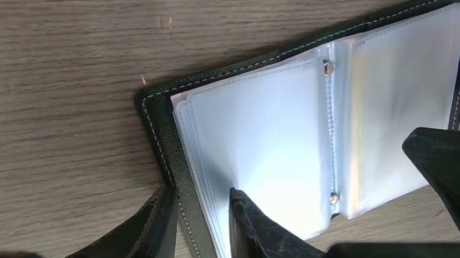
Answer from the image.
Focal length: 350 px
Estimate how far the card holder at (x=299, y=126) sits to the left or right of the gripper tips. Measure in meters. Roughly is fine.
0.04 to the right
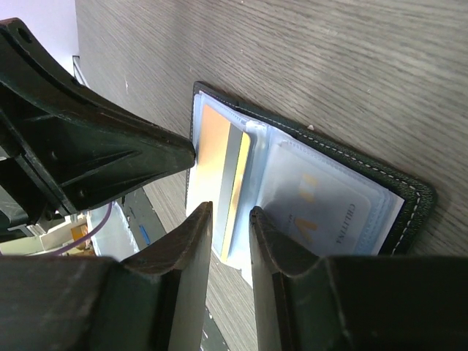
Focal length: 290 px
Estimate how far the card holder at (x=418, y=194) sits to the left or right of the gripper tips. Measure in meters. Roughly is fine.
0.06 to the right
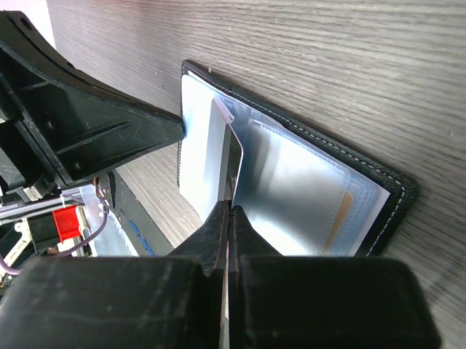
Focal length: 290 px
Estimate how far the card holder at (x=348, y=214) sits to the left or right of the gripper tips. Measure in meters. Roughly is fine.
0.05 to the right
